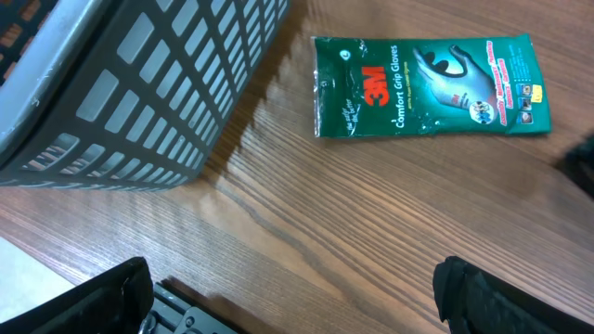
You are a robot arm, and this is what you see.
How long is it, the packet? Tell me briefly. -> The longest measurement of the packet is around 0.280 m.
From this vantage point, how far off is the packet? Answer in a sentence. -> From the look of it, the packet is 0.380 m from the camera.
